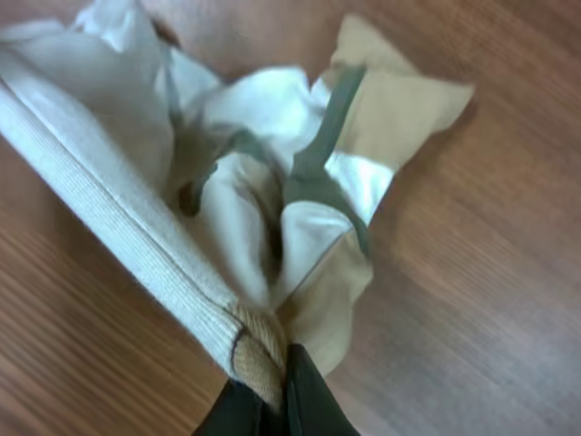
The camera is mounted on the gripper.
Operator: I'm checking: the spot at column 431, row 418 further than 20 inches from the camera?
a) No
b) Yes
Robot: a)
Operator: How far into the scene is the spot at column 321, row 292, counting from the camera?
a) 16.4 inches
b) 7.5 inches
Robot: b)
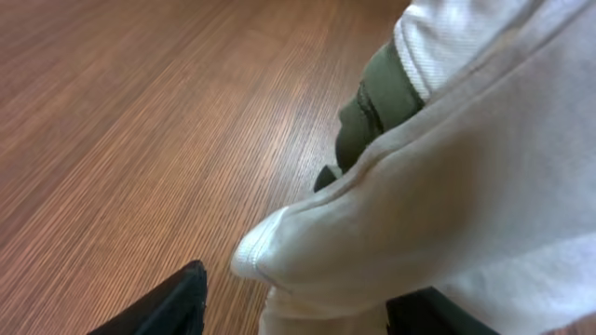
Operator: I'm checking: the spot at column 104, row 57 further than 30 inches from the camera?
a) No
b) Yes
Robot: a)
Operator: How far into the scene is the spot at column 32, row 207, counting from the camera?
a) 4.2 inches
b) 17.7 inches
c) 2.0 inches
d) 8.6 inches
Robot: d)
